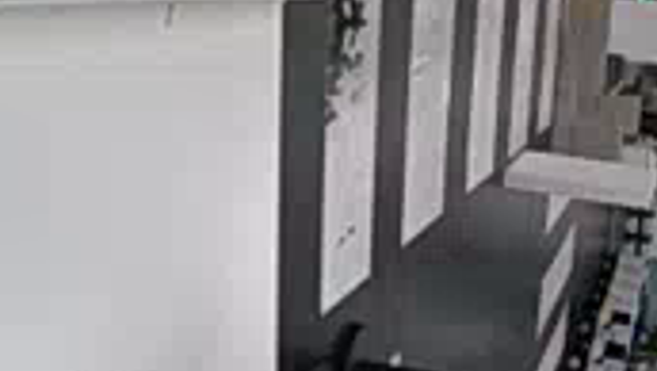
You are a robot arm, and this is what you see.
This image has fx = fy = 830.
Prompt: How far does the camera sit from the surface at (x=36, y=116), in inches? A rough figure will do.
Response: The camera is 18 inches from the surface at (x=36, y=116).

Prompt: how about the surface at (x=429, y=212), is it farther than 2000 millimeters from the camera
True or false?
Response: True.

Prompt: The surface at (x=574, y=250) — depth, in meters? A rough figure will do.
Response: That's 8.71 meters.

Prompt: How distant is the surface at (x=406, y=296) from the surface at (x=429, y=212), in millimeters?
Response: It comes to 396 millimeters.

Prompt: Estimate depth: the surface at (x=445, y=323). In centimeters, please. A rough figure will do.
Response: Roughly 415 centimeters from the viewpoint.

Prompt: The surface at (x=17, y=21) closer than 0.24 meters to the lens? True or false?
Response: False.

